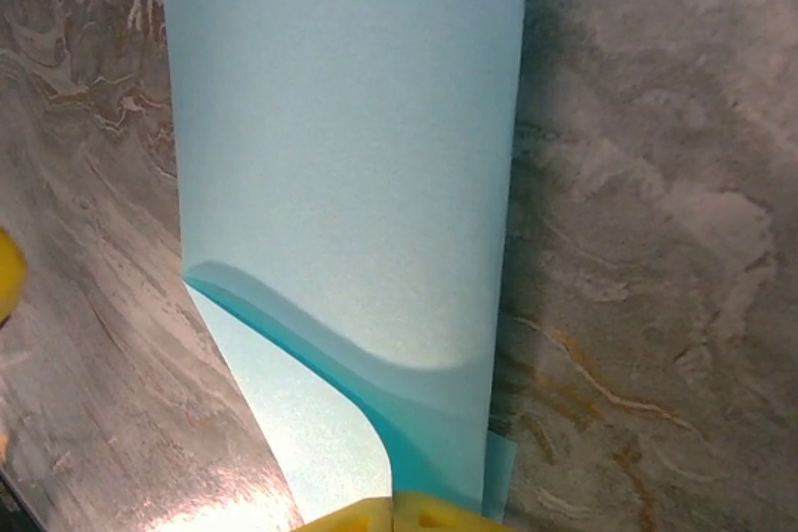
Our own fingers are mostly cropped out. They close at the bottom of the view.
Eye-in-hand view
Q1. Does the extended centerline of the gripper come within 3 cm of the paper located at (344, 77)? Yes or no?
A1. No.

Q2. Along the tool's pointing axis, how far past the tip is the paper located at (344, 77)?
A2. Approximately 0.037 m.

